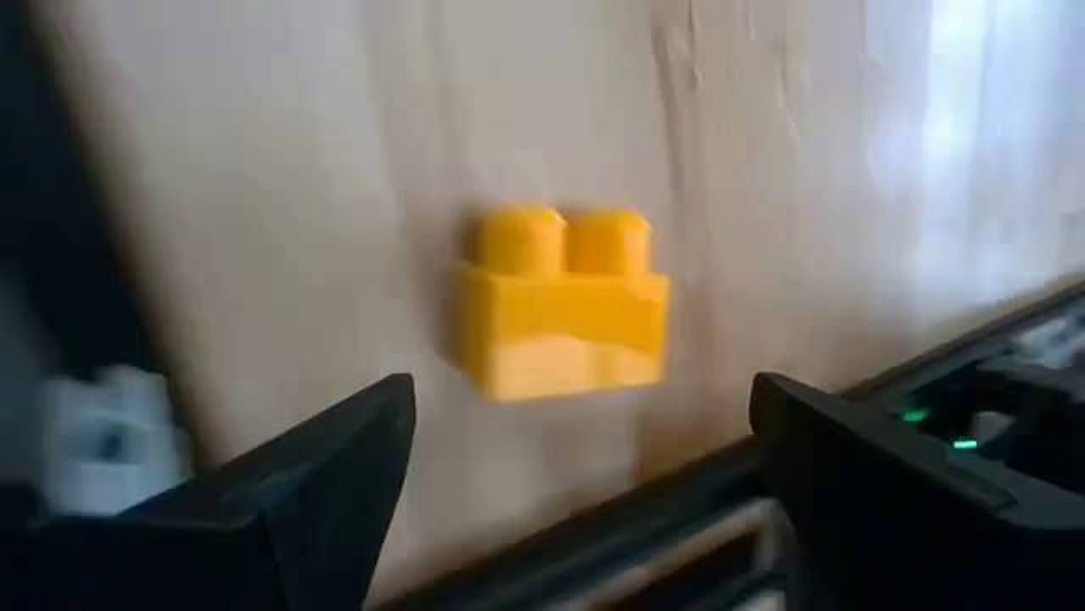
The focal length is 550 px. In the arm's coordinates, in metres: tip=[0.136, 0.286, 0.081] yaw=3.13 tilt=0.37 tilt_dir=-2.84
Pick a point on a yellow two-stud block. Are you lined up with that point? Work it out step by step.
Yellow two-stud block: pixel (563, 294)
Going straight down, the gripper lands at: (498, 316)
Offset right in the picture ≈ 0.022 m
Offset up in the picture ≈ 0.005 m
Picture right, in the arm's axes = (cos(yaw), sin(yaw)) = (cos(3.13), sin(3.13)) = (-1.000, 0.012)
Picture up, in the arm's axes = (-sin(yaw), cos(yaw)) = (-0.012, -1.000)
Move = offset right × picture right + offset up × picture up = 0.022 × (-1.000, 0.012) + 0.005 × (-0.012, -1.000) = (-0.022, -0.005) m
Target = tip + move = (0.136, 0.286) + (-0.022, -0.005) = (0.114, 0.281) m
Length of the move = √((-0.022)² + (-0.005)²) = 0.023 m
Lined up (within 0.02 m)? 0.023 ≥ 0.02, so no
